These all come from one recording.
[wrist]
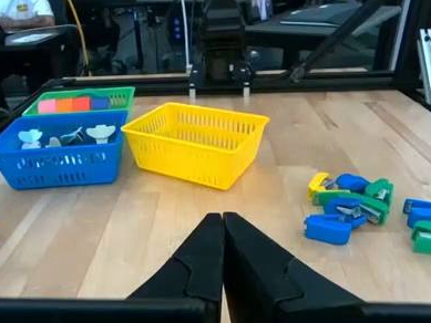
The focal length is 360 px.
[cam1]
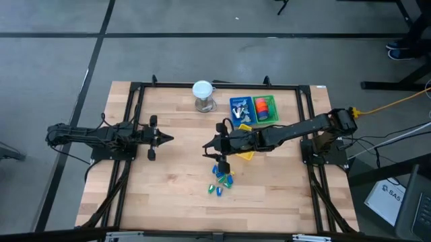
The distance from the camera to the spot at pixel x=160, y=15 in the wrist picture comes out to 110.4 inches.
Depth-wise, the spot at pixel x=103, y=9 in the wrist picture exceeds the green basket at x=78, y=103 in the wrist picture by 88.4 inches.
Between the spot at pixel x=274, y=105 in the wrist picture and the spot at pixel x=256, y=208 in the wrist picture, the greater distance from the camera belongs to the spot at pixel x=274, y=105 in the wrist picture.
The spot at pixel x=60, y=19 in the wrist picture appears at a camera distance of 92.2 inches.
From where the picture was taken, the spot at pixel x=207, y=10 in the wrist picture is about 25.2 inches away.
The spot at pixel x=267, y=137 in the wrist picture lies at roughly 21.0 inches from the camera.
